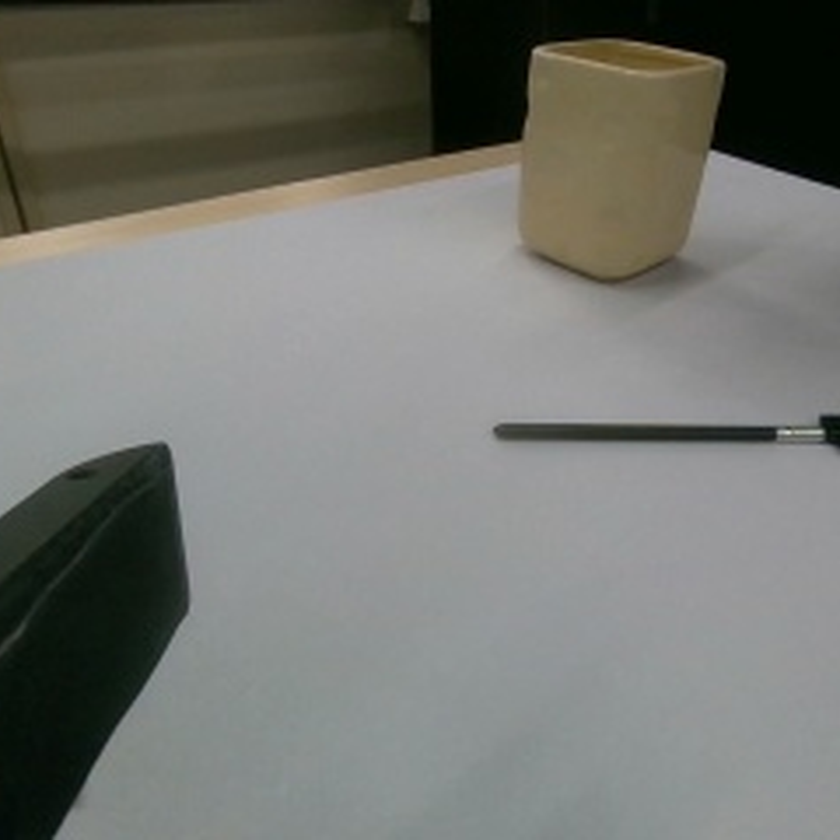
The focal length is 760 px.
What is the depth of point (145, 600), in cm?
8.1
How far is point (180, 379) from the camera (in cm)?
31.7
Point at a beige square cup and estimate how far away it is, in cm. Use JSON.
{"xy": [621, 96], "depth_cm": 36.2}
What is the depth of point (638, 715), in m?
0.198
